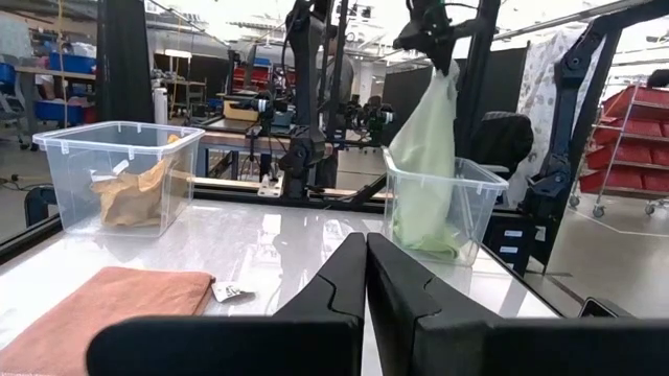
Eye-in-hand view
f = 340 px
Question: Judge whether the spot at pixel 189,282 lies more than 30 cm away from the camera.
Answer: yes

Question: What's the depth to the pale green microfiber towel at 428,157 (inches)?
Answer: about 22.2 in

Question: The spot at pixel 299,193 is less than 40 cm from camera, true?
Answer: no

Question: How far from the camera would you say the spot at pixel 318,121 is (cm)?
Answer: about 75.6 cm

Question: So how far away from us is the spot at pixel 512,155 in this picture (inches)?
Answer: about 98.0 in

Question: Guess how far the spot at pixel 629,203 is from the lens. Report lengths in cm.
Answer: about 504.0 cm

